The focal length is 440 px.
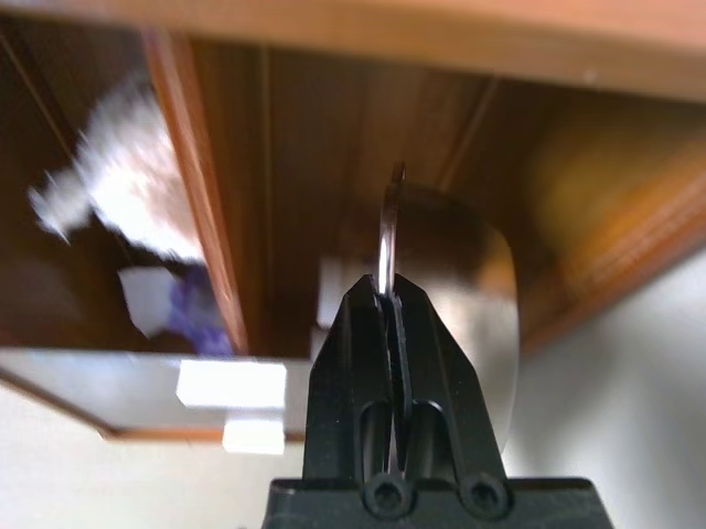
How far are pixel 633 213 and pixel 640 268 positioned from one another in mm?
22

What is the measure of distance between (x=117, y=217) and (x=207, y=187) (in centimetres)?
10.9

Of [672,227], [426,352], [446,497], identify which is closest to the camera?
[446,497]

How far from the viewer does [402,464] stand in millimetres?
74

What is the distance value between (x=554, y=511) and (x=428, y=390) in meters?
0.024

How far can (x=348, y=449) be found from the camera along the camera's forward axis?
2.61 inches

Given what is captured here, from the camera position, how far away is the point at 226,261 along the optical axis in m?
0.202

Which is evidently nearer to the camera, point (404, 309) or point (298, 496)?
point (298, 496)

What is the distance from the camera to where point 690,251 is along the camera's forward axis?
14.8cm

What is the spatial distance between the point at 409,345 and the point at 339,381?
15mm

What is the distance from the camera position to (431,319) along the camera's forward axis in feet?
0.288

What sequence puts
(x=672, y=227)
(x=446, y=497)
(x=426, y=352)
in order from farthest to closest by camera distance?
(x=672, y=227)
(x=426, y=352)
(x=446, y=497)

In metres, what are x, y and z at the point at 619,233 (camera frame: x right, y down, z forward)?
(0.112, -0.012, 0.178)

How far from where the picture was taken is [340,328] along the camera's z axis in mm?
89

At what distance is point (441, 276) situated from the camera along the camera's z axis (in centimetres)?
11.9

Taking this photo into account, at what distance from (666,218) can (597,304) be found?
5.0 centimetres

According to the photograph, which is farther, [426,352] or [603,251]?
[603,251]

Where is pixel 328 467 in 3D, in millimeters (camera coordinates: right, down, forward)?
(-3, 31, 65)

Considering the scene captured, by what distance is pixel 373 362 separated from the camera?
7.8 centimetres

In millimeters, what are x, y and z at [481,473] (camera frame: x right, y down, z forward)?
(19, 30, 61)

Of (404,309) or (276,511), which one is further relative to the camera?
(404,309)

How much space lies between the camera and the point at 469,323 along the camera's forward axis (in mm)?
123
